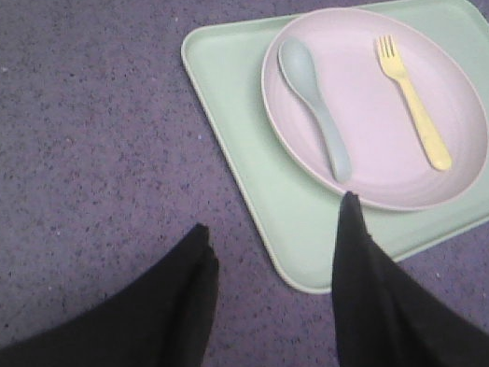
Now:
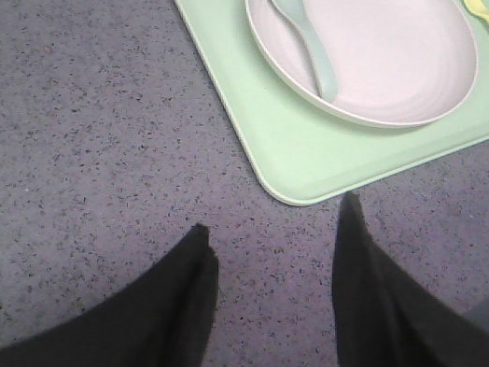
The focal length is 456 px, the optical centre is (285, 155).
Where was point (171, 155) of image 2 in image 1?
hidden
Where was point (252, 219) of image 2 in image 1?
[269, 308]
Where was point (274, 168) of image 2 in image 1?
[290, 254]
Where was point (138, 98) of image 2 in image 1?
[159, 186]
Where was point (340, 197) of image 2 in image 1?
hidden
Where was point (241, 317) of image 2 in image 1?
out of view
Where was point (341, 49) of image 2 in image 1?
[353, 125]
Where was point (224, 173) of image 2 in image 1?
[241, 260]
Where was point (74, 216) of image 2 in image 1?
hidden
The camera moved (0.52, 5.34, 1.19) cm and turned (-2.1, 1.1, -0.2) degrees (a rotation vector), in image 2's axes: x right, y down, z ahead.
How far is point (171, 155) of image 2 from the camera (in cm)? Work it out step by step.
Same point in image 1: hidden, so can't triangulate
Depth by eye: about 33.2 cm
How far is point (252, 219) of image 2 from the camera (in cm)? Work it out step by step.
Same point in image 1: (269, 308)
Lens distortion: small
Without the rotation = (269, 308) rotated by (2.1, -1.1, 0.2) degrees = (260, 290)
Parallax in y = 290 - 219 = 71 px
Pixels from centre = 290 - 155 = 135 px
Depth = (focal length * move down - pixels from centre * move ahead) / parallax = (456 * 5.34 - 135 * 1.19) / 71 = (2435.04 - 160.65) / 71 = 2274.39 / 71 = 32.0 cm
